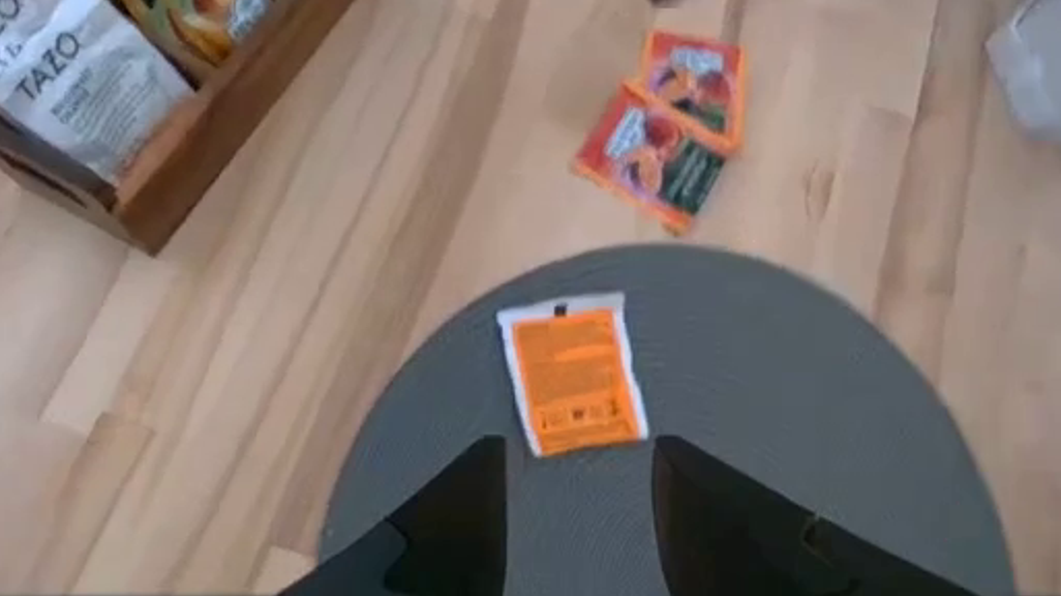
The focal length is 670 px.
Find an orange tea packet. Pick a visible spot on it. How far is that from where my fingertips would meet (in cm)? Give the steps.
Where the fingertips would meet: at (584, 471), depth ≈ 11.0 cm
Orange tea packet: at (565, 336), depth ≈ 35.0 cm
Forward = object depth - fingertip depth = 35.0 - 11.0 = 24.0 cm
Right of the fingertips ≈ 1.2 cm
Down from the fingertips ≈ -2.8 cm
Total distance = sqrt(forward^2 + right^2 + down^2) = sqrt(24.0^2 + 1.2^2 + (-2.8)^2) = 24.2 cm
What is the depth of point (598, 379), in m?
0.35
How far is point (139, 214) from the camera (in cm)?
30.2
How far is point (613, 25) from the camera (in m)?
0.41
